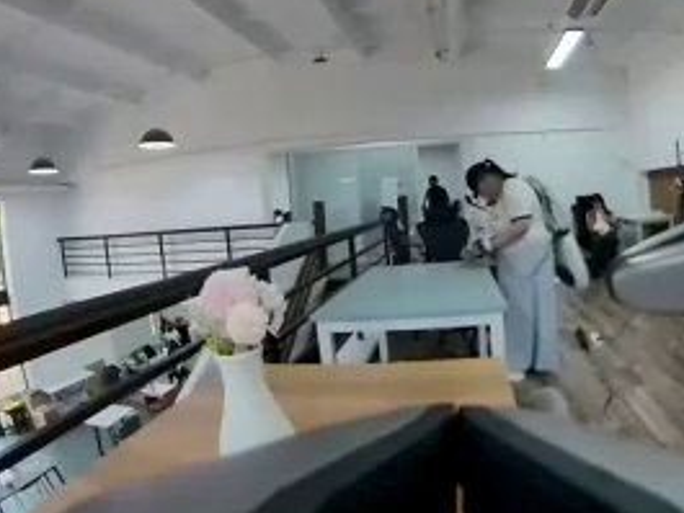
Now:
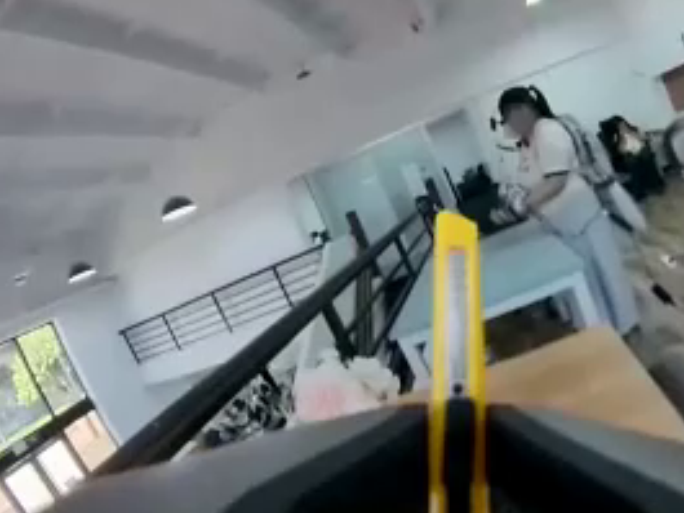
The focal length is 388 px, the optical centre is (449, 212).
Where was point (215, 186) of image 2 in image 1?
[200, 133]
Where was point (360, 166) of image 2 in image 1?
[343, 163]
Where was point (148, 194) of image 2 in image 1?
[134, 117]
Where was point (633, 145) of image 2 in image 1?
[602, 226]
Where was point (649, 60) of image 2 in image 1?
[640, 154]
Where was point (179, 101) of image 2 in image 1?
[196, 42]
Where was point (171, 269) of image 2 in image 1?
[129, 197]
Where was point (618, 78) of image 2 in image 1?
[607, 161]
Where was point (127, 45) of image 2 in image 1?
out of view
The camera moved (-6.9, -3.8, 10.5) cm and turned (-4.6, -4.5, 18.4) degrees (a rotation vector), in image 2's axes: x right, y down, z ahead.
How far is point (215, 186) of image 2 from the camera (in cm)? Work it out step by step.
Match in image 1: (200, 133)
Lens distortion: too large to triangulate
Depth ~ 594.8 cm
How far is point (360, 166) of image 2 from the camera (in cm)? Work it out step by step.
Match in image 1: (343, 163)
Lens distortion: small
With the camera's turn undone = (343, 163) rotated by (4.6, 4.5, -18.4) degrees = (359, 164)
Disparity in y = 164 - 166 = -2 px, too small to triangulate
Depth ~ 587.9 cm
